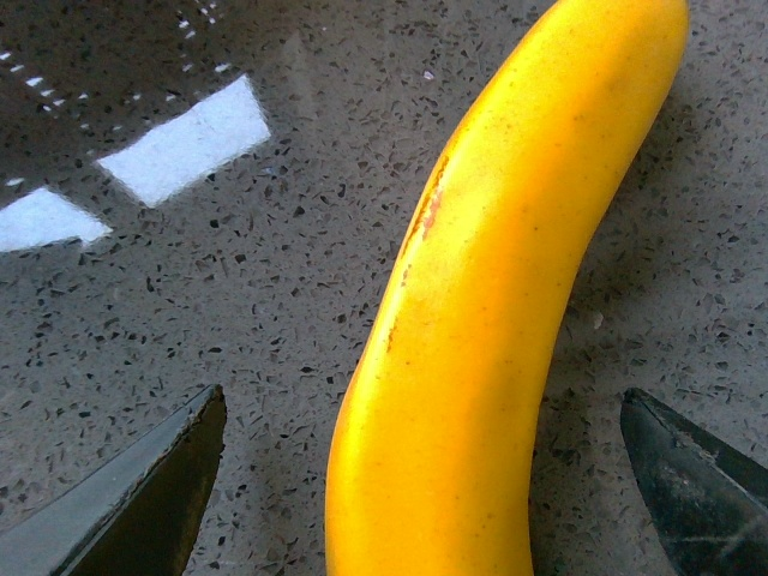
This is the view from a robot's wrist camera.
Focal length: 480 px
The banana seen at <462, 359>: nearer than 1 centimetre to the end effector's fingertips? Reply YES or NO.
NO
